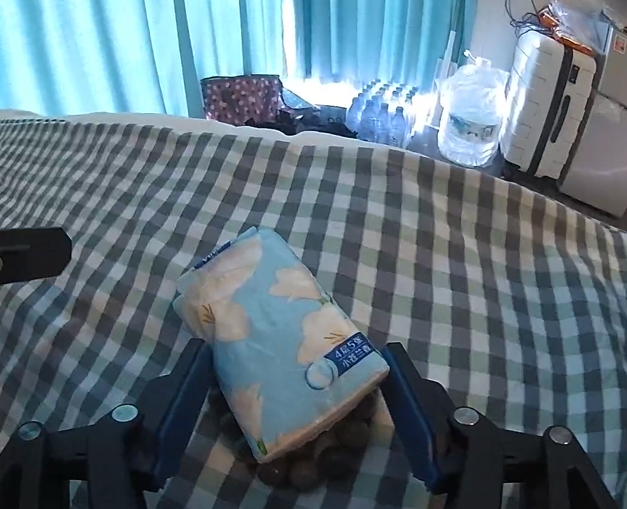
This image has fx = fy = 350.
What's the distance from my viewpoint to the spot at pixel (374, 484)? roughly 101mm
Which object lies further away from the lens, the spot at pixel (13, 313) or the spot at pixel (36, 109)? the spot at pixel (36, 109)
Depth estimate for the spot at pixel (203, 236), please. roughly 179mm
Can you tell me whether the spot at pixel (54, 364) or the spot at pixel (225, 172) is closer to the camera? the spot at pixel (54, 364)
How far into the scene is the spot at pixel (396, 19), counting from the camera? roughly 1388mm
How much distance lies between the spot at pixel (13, 313) and the spot at pixel (396, 19), point to point? roughly 1825mm
How much distance lies between the spot at pixel (225, 172) and the spot at pixel (374, 484), point to point? roughly 186mm
What's the spatial distance between the spot at pixel (54, 364) and the spot at pixel (36, 109)? roughly 814mm
